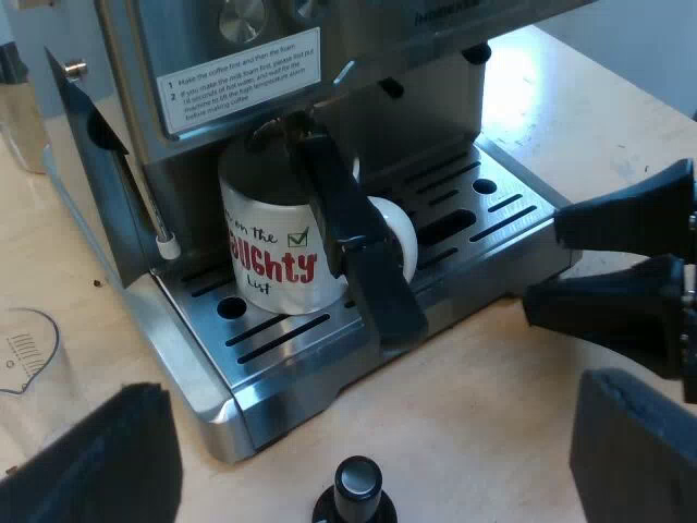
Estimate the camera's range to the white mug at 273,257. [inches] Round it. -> That's 15 inches.
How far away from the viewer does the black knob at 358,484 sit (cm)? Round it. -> About 34 centimeters.
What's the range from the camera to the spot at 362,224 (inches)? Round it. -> Somewhere near 11 inches.
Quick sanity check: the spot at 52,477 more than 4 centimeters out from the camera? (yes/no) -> yes
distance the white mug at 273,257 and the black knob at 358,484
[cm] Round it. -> Best guess: 13 centimeters.
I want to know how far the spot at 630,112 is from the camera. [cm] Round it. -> Looks like 68 centimeters.
